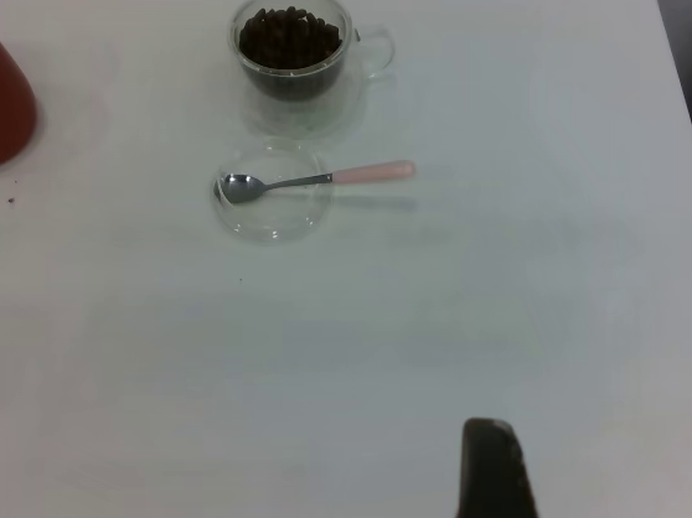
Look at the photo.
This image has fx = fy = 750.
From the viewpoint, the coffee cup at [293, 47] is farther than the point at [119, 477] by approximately 8.7 cm.
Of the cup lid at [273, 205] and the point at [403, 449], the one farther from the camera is the cup lid at [273, 205].
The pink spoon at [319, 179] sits 55.7 cm from the camera.
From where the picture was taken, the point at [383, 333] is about 49.8 cm away.
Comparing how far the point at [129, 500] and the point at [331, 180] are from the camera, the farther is the point at [331, 180].
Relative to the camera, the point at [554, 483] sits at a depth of 44.7 cm.
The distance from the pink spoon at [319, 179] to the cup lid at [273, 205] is 3.9 cm.
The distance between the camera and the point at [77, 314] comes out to 51.0 cm.
